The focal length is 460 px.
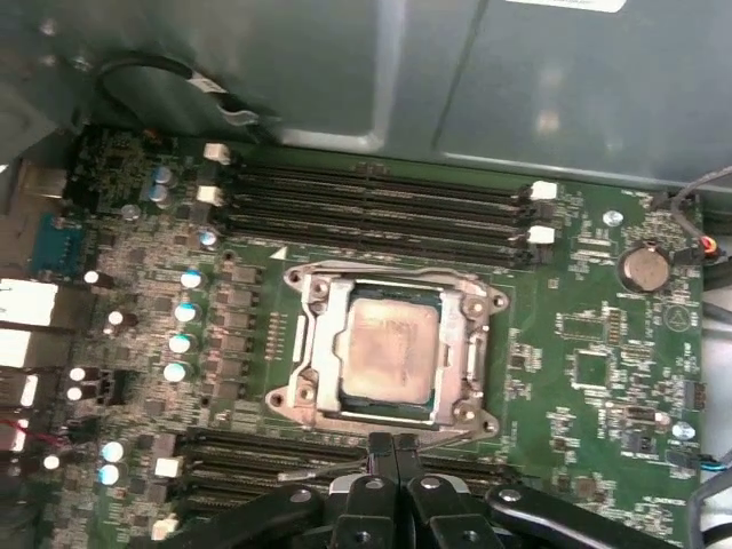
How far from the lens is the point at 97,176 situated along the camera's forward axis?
0.216 metres

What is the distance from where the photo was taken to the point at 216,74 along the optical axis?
17.6 centimetres

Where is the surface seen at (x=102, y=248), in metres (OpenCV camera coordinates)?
(-0.122, -0.014, 0.211)

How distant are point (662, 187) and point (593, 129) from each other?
6.5 cm

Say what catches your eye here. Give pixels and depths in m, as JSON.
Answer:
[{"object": "motherboard", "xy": [595, 378], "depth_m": 0.204}, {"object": "cpu cover", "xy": [327, 343], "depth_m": 0.198}]

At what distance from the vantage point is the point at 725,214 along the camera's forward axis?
0.230m

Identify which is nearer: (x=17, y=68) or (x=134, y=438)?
(x=17, y=68)

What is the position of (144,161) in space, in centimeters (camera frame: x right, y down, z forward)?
(-10.6, -5.7, 21.8)

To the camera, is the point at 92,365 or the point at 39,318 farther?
the point at 92,365

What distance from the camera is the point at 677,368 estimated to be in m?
0.205

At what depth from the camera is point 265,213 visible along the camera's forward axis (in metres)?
0.210

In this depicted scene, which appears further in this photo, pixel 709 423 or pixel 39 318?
pixel 709 423

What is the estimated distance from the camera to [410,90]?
16.5 cm

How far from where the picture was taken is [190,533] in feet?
0.293

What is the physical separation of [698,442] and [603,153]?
0.134 meters

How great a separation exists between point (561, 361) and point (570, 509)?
0.377 ft

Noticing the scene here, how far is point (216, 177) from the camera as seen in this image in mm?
198

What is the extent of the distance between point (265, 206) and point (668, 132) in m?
0.168
